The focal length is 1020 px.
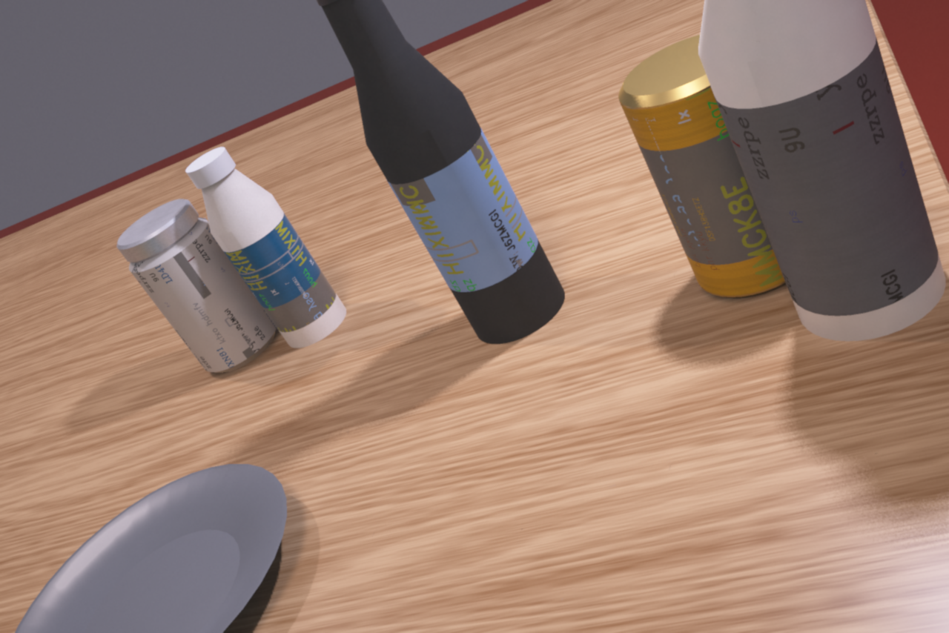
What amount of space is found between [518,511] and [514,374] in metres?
0.11

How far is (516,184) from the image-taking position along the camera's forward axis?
781mm

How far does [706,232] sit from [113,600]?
0.38 metres

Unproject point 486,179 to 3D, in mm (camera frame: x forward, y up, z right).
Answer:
(556, 75, 7)

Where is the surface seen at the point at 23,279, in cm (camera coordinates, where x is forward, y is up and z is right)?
(124.4, 4.6, -55.2)

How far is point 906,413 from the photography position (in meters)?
0.41

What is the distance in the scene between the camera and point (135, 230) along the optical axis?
0.71 m

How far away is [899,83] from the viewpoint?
0.63 m

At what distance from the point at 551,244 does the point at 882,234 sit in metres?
0.27

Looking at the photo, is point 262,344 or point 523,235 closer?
point 523,235

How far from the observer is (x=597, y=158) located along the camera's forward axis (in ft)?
2.46

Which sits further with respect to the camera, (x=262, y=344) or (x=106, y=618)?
(x=262, y=344)

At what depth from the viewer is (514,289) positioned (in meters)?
0.58

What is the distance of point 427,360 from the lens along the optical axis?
0.63 meters

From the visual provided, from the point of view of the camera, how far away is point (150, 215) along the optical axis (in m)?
0.73

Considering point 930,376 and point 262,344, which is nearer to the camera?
point 930,376

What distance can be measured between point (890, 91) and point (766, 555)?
195 millimetres

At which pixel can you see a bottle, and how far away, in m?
[266, 251], 0.684 m
